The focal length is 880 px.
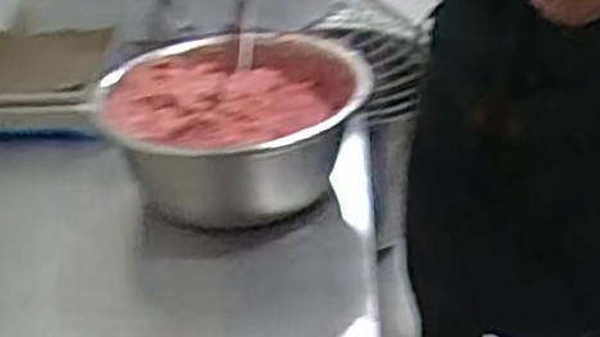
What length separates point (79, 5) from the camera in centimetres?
154.8

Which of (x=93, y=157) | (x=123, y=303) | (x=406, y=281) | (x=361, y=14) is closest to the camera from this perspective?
(x=123, y=303)

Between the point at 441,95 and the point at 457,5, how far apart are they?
110mm

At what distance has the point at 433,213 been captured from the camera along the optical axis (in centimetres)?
128.5

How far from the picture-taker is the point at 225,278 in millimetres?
850

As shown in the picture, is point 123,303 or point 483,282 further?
point 483,282

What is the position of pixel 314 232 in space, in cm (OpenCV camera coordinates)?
(1.5, 6.6, 90.3)

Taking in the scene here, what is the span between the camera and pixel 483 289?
4.817 feet

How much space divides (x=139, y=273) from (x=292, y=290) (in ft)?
0.50

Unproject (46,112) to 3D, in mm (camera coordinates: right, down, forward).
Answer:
(-322, -71, 1103)

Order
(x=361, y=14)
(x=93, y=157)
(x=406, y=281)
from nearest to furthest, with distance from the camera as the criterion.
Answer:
(x=93, y=157) < (x=406, y=281) < (x=361, y=14)

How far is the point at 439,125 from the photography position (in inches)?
44.45

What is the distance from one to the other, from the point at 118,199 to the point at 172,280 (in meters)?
0.26

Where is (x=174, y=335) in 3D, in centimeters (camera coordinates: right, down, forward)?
(-11.4, 15.1, 78.2)

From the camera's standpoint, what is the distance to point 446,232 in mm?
1334

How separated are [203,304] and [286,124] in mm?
227

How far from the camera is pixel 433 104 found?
1.11m

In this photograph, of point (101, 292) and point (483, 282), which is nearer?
point (101, 292)

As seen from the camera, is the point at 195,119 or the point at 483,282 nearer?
the point at 195,119

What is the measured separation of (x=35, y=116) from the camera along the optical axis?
3.624 feet

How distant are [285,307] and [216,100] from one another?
0.23 m

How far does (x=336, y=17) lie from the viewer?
1.54m

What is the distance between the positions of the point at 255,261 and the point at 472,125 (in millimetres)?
424
